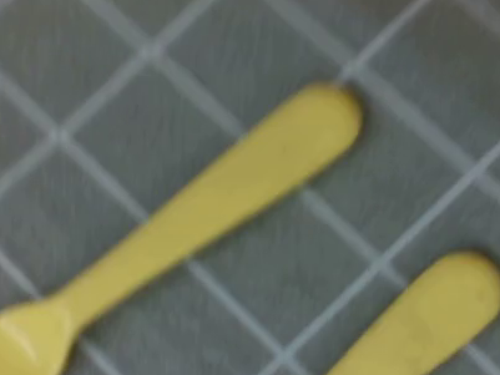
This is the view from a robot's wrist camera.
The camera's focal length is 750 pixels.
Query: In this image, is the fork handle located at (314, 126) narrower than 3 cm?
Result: Yep.
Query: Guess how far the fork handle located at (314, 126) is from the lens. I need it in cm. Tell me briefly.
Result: 20.8 cm.
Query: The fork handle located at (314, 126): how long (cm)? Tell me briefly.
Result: Estimated 9.9 cm.
